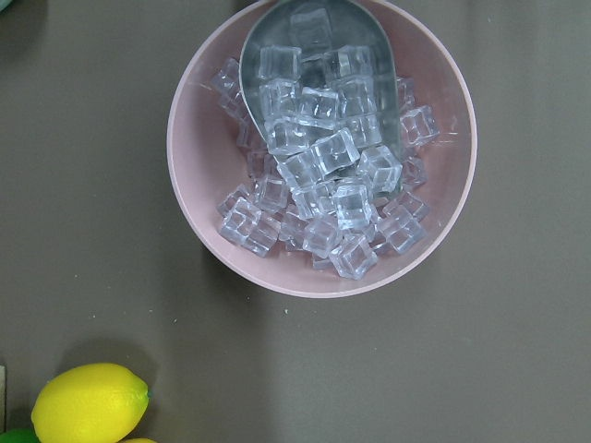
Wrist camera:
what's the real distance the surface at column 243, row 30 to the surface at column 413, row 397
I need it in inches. Roughly 12.8 inches.
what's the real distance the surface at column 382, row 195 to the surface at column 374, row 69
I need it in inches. Roughly 3.2 inches.
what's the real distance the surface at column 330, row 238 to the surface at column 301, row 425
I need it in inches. Roughly 7.4 inches.
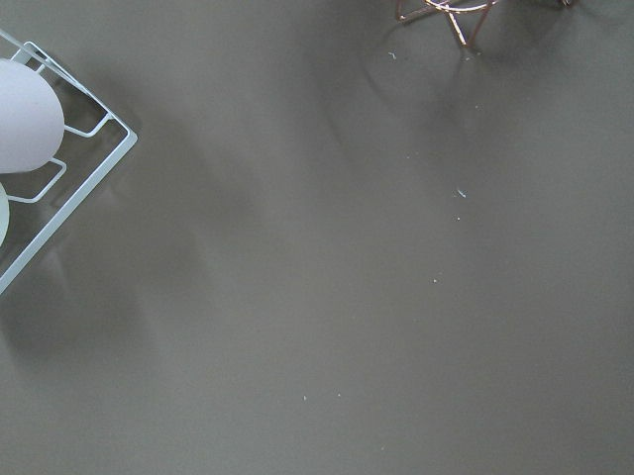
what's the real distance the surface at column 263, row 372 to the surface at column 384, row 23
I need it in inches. Roughly 12.1 inches.
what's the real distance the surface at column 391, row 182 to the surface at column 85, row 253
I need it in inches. Roughly 10.4 inches.
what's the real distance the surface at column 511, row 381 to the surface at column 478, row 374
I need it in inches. Roughly 1.0 inches.
